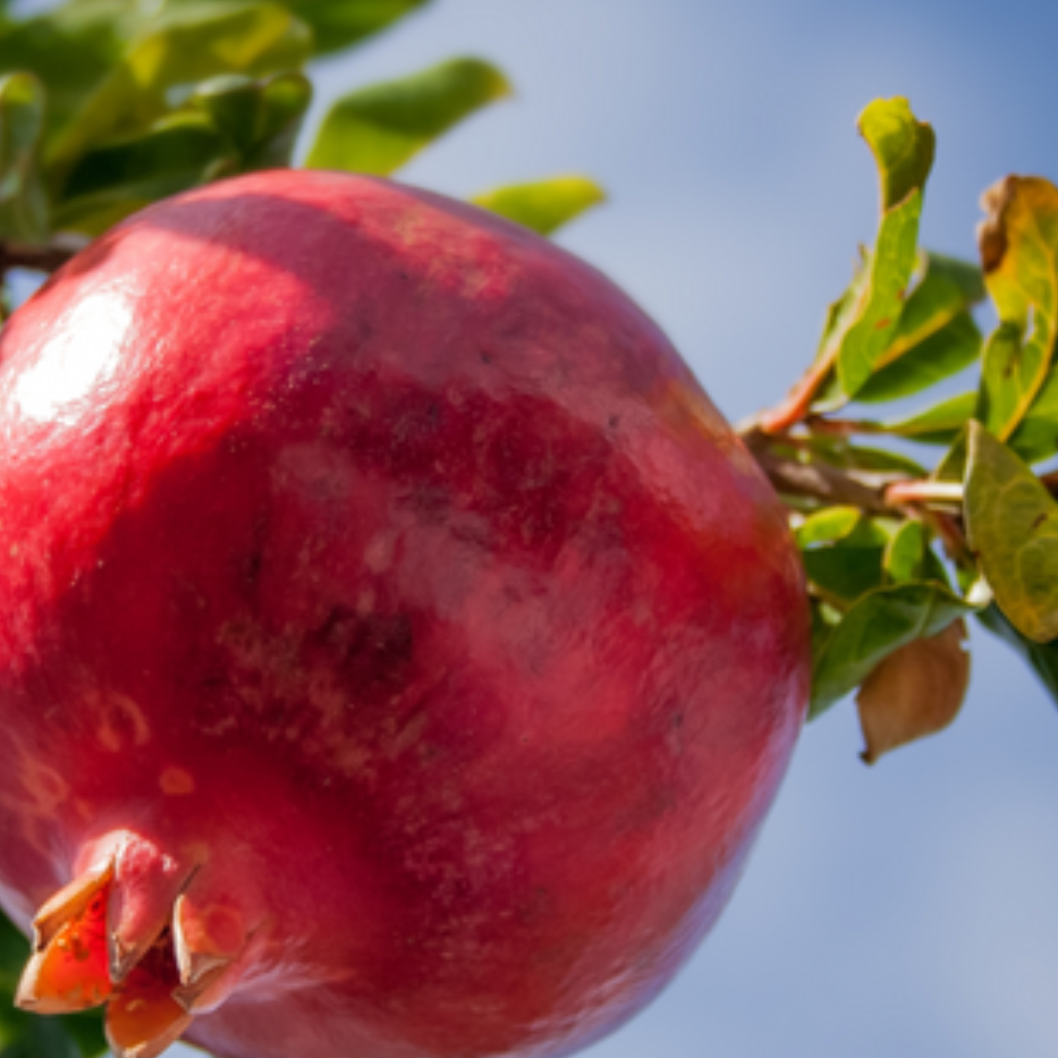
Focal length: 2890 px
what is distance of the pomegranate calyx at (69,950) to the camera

248 mm, roughly.

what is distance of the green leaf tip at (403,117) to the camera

340 mm, roughly.

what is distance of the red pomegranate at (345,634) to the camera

237 mm, roughly.

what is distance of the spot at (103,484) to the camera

242 mm, roughly.

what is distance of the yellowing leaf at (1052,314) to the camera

279 mm, roughly.

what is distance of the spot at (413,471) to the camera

240 mm, roughly.

